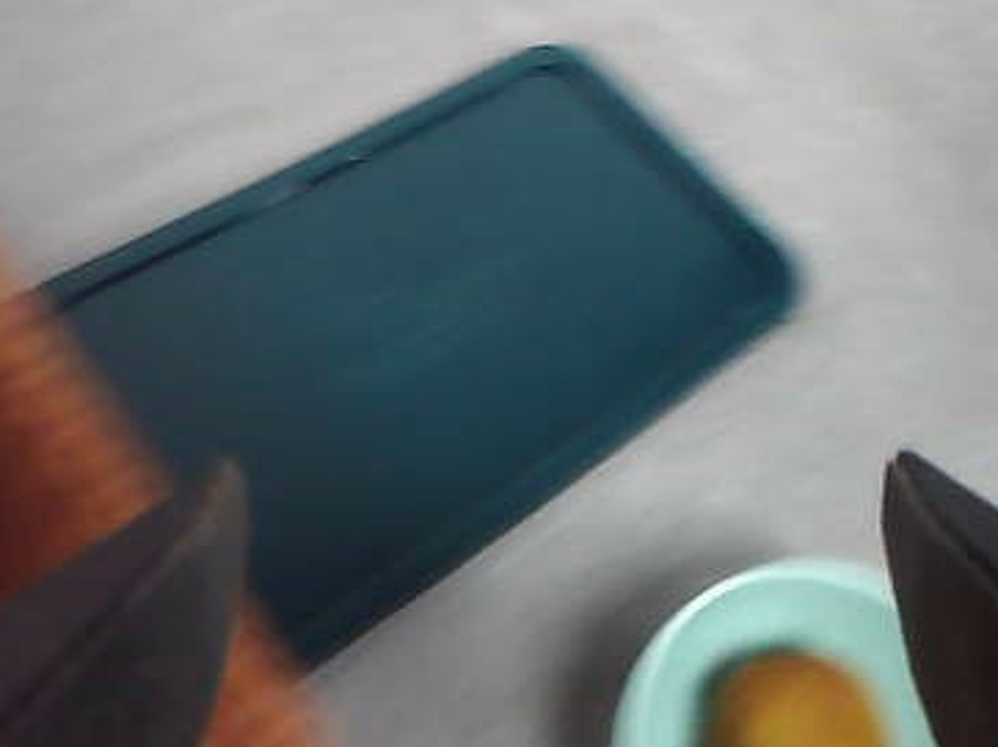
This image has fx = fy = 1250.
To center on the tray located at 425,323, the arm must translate left.
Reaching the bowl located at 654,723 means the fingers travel 2 centimeters right, 22 centimeters down and 20 centimeters forward.
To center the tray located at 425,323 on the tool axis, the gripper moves 5 centimeters left and 13 centimeters down.
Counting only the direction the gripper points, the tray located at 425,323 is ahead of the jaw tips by 31 centimeters.
